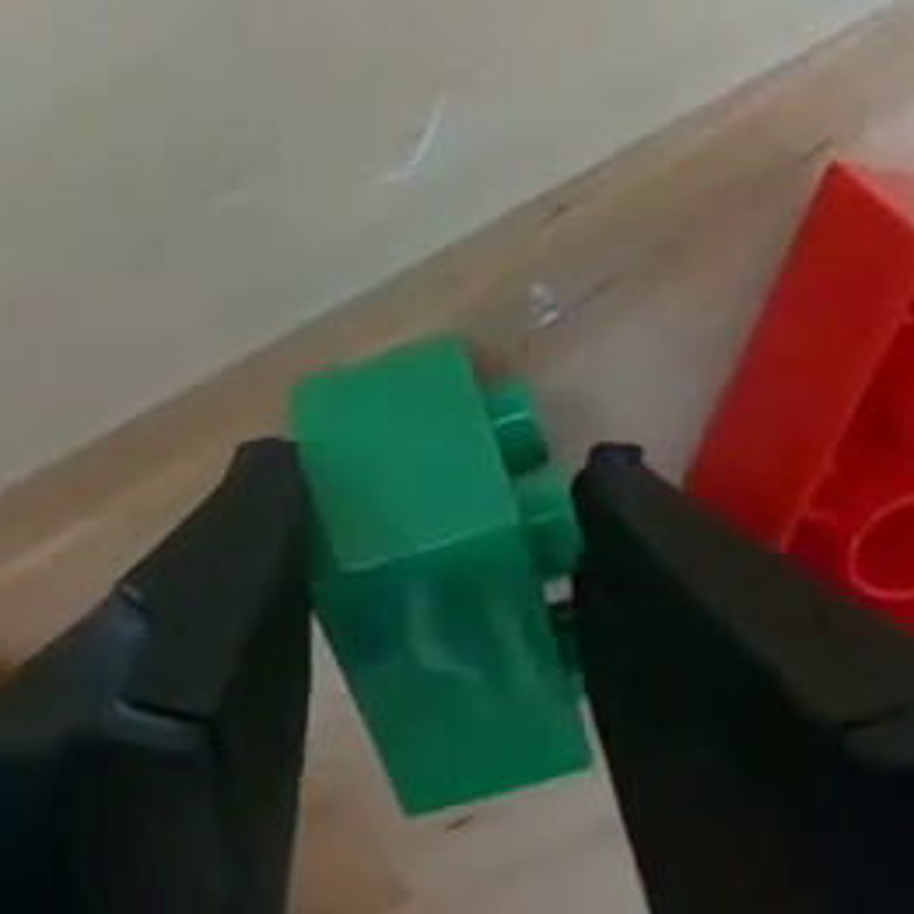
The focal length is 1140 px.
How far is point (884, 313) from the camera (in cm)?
9.6
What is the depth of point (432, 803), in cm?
10.8
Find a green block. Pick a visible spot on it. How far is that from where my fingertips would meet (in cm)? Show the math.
Where the fingertips would meet: at (447, 496), depth ≈ 11.0 cm
Green block: at (446, 534), depth ≈ 9.6 cm
Ahead = object depth − fingertip depth = 9.6 − 11.0 = -1.4 cm
Right of the fingertips ≈ -0.1 cm
Down from the fingertips ≈ 0.1 cm
Total distance = √(ahead² + right² + down²) = √((-1.4)² + (-0.1)² + 0.1²) = 1.4 cm
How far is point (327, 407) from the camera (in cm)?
11.1
